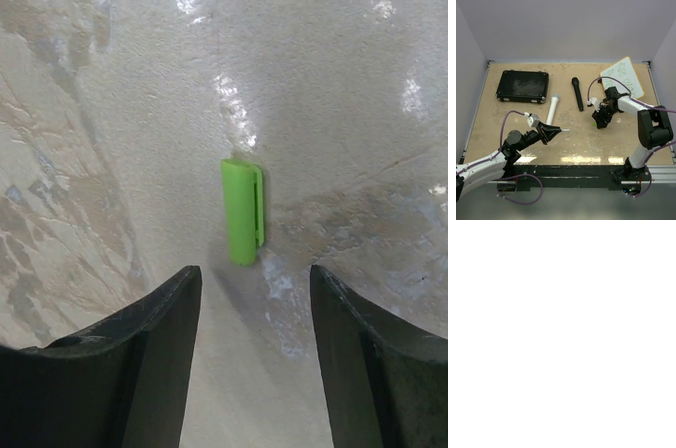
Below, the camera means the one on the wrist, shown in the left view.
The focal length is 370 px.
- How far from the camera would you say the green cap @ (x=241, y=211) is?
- 14.2 centimetres
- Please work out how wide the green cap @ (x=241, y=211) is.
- 1.5 centimetres
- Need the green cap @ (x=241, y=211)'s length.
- 4.3 centimetres
